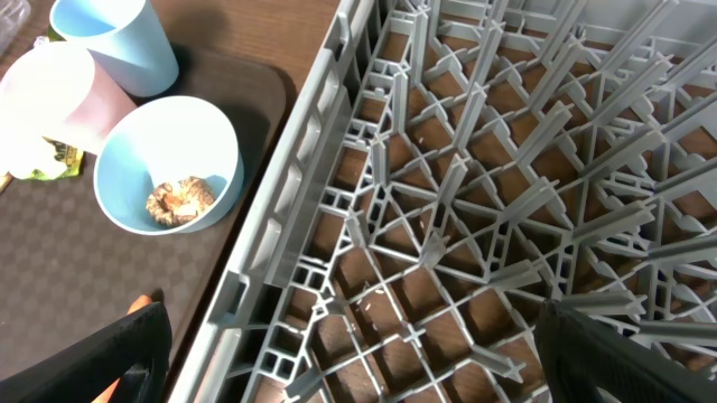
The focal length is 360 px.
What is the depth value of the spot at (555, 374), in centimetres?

8.5 cm.

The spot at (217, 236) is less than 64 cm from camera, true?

Yes.

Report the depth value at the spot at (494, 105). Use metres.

0.324 m.

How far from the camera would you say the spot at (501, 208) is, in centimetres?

28.6 cm.

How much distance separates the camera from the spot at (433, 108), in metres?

0.314 m.

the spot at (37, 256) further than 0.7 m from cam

No.

